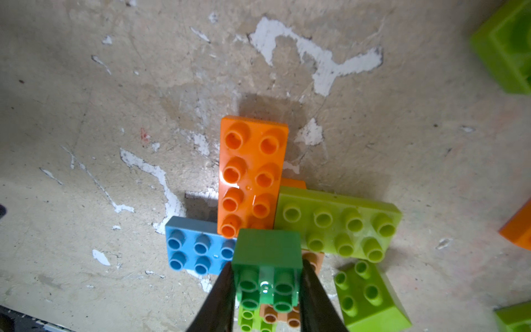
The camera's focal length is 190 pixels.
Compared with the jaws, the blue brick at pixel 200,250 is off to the left.
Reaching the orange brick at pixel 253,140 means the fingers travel 0.2 inches left, 2.3 inches up and 0.8 inches forward.
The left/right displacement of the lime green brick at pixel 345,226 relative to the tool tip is 1.6 inches right.
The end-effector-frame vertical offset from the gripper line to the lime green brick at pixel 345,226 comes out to 0.8 inches up.
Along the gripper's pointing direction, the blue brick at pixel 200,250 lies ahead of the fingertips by 0.6 inches.
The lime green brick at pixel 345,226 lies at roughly 3.7 inches from the camera.
